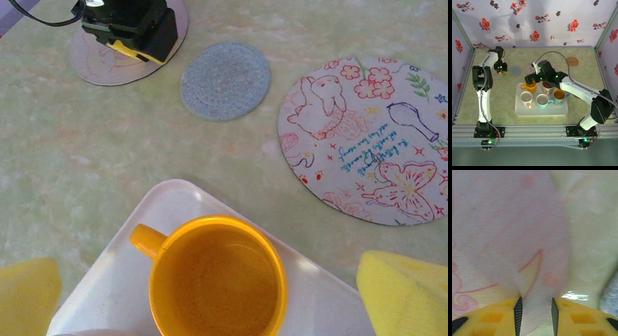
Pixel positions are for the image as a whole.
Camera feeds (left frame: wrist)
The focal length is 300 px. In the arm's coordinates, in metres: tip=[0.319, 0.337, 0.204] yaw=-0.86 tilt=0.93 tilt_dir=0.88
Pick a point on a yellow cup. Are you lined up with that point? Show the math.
Yellow cup: at (216, 282)
Spot straight below the gripper: (256, 292)
Error right in the picture ≈ -0.033 m
Error up in the picture ≈ 0.009 m
Picture right, in the arm's axes = (cos(yaw), sin(yaw)) = (cos(-0.86), sin(-0.86)) = (0.652, -0.758)
Picture up, in the arm's axes = (-sin(yaw), cos(yaw)) = (0.758, 0.652)
Move = error right * picture right + error up * picture up = -0.033 * (0.652, -0.758) + 0.009 * (0.758, 0.652) = (-0.015, 0.031) m
Target = tip + move = (0.319, 0.337) + (-0.015, 0.031) = (0.304, 0.368) m
Distance to move = sqrt((-0.015)^2 + 0.031^2) = 0.034 m
Lined up (within 0.02 m)? 0.034 >= 0.02, so no
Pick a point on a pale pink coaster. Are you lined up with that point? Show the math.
Pale pink coaster: at (96, 66)
Spot straight below the gripper: (256, 292)
Error right in the picture ≈ -0.190 m
Error up in the picture ≈ 0.284 m
Picture right, in the arm's axes = (cos(yaw), sin(yaw)) = (cos(-0.86), sin(-0.86)) = (0.652, -0.758)
Picture up, in the arm's axes = (-sin(yaw), cos(yaw)) = (0.758, 0.652)
Move = error right * picture right + error up * picture up = -0.190 * (0.652, -0.758) + 0.284 * (0.758, 0.652) = (0.091, 0.329) m
Target = tip + move = (0.319, 0.337) + (0.091, 0.329) = (0.410, 0.666) m
Distance to move = sqrt(0.091^2 + 0.329^2) = 0.341 m
Lined up (within 0.02 m)? 0.341 >= 0.02, so no
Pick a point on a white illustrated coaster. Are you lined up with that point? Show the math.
White illustrated coaster: at (367, 138)
Spot straight below the gripper: (256, 292)
Error right in the picture ≈ 0.117 m
Error up in the picture ≈ 0.130 m
Picture right, in the arm's axes = (cos(yaw), sin(yaw)) = (cos(-0.86), sin(-0.86)) = (0.652, -0.758)
Picture up, in the arm's axes = (-sin(yaw), cos(yaw)) = (0.758, 0.652)
Move = error right * picture right + error up * picture up = 0.117 * (0.652, -0.758) + 0.130 * (0.758, 0.652) = (0.175, -0.004) m
Target = tip + move = (0.319, 0.337) + (0.175, -0.004) = (0.494, 0.333) m
Distance to move = sqrt(0.175^2 + (-0.004)^2) = 0.175 m
Lined up (within 0.02 m)? 0.175 >= 0.02, so no
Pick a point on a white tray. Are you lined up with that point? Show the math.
White tray: at (111, 267)
Spot straight below the gripper: (256, 292)
Error right in the picture ≈ -0.135 m
Error up in the picture ≈ 0.024 m
Picture right, in the arm's axes = (cos(yaw), sin(yaw)) = (cos(-0.86), sin(-0.86)) = (0.652, -0.758)
Picture up, in the arm's axes = (-sin(yaw), cos(yaw)) = (0.758, 0.652)
Move = error right * picture right + error up * picture up = -0.135 * (0.652, -0.758) + 0.024 * (0.758, 0.652) = (-0.070, 0.118) m
Target = tip + move = (0.319, 0.337) + (-0.070, 0.118) = (0.249, 0.455) m
Distance to move = sqrt((-0.070)^2 + 0.118^2) = 0.137 m
Lined up (within 0.02 m)? 0.137 >= 0.02, so no
